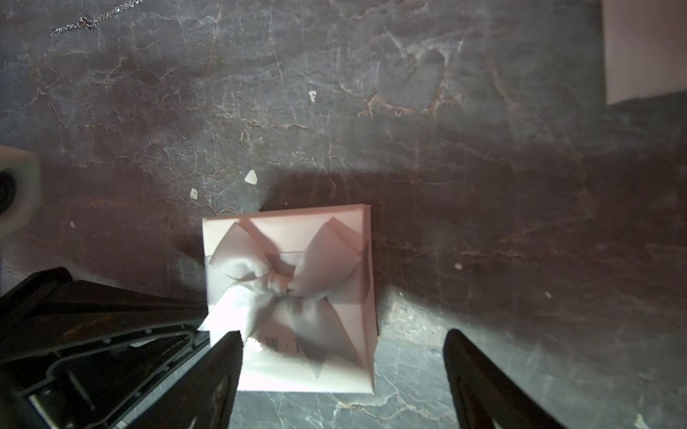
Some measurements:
Q: Please report the left/right offset of the grey bow from the gripper. Report lengths in centimetres.
A: 2.0 centimetres to the left.
Q: How far forward of the tool tip is the grey bow, along the tool axis (centimetres)?
A: 1.3 centimetres.
